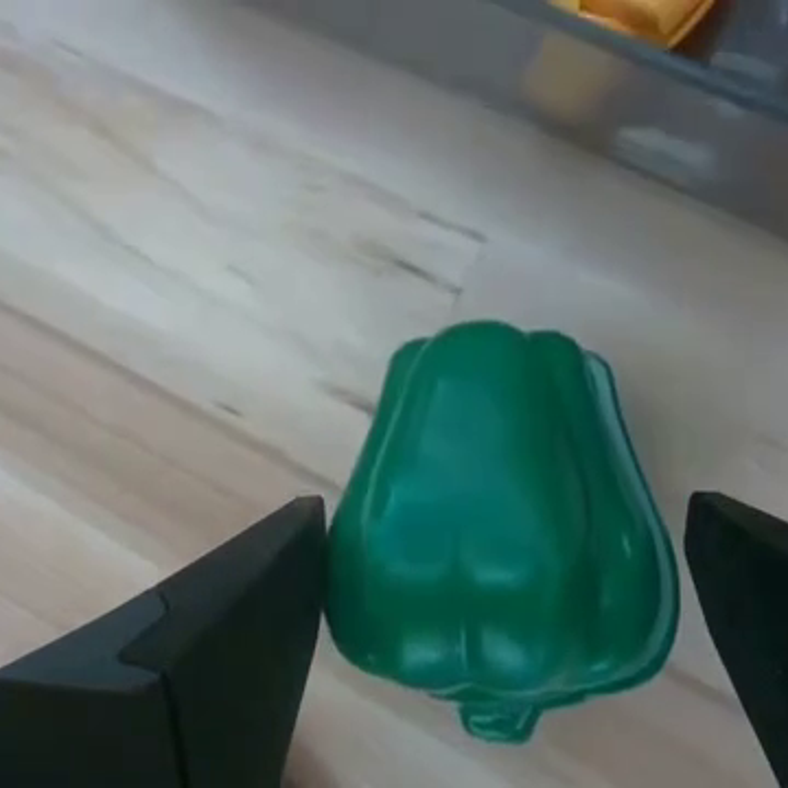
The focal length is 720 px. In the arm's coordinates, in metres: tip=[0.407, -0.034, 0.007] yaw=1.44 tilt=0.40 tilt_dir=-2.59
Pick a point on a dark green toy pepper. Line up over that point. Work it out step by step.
Dark green toy pepper: pixel (504, 600)
Going straight down, the gripper lands at: (508, 520)
Gap right in the image ≈ 0.004 m
Gap up in the image ≈ -0.003 m
Image right, in the arm's axes = (cos(yaw), sin(yaw)) = (cos(1.44), sin(1.44)) = (0.130, 0.991)
Image up, in the arm's axes = (-sin(yaw), cos(yaw)) = (-0.991, 0.130)
Move = gap right × image right + gap up × image up = 0.004 × (0.130, 0.991) + (-0.003) × (-0.991, 0.130) = (0.003, 0.004) m
New position = tip + move = (0.407, -0.034) + (0.003, 0.004) = (0.410, -0.030) m
Distance to move = √(0.003² + 0.004²) = 0.005 m
Already lined up (within 0.02 m)? 0.005 < 0.02, so yes
